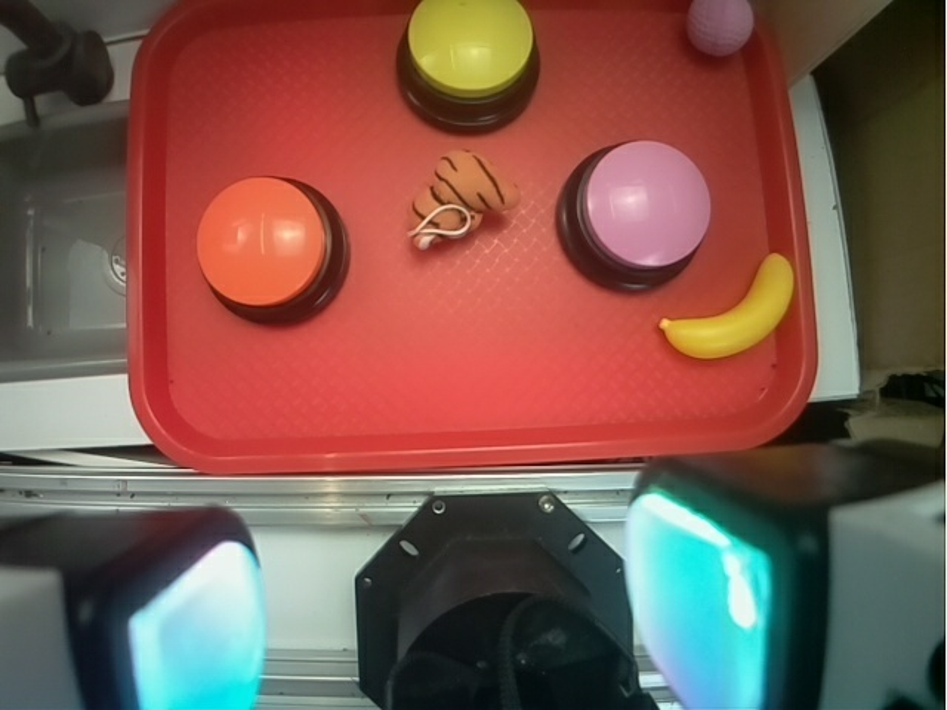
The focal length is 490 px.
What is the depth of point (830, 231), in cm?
31.3
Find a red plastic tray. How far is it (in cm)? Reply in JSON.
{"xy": [444, 401], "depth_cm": 29.0}
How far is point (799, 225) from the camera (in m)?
0.289
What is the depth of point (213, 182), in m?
0.294
